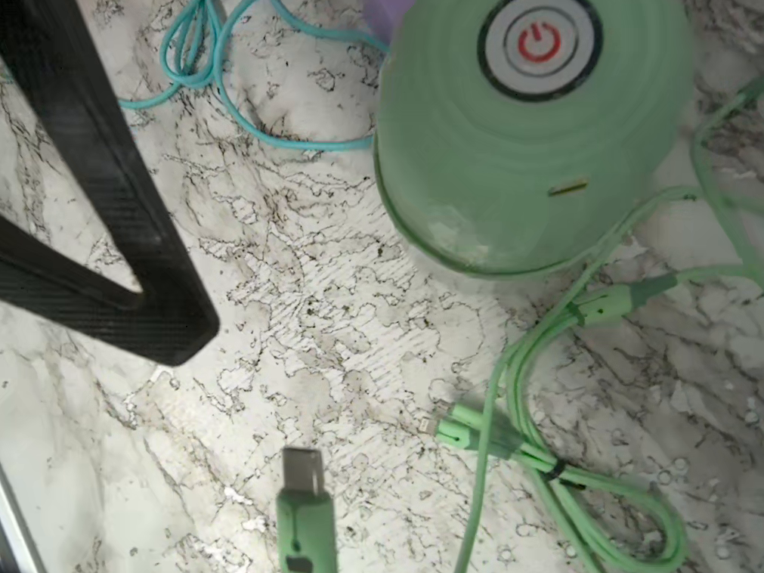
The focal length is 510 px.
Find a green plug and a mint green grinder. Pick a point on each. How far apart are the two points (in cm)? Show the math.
Green plug: pixel (303, 503), depth ≈ 8.1 cm
Mint green grinder: pixel (539, 63), depth ≈ 12.9 cm
Difference in the image plane ≈ 10.8 cm
Depth difference = 12.9 − 8.1 = 4.8 cm
Distance = √(difference in the image plane² + depth difference²) = √(10.8² + 4.8²) = 11.8 cm
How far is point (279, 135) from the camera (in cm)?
26.5
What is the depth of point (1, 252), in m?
0.093
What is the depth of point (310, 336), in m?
0.251
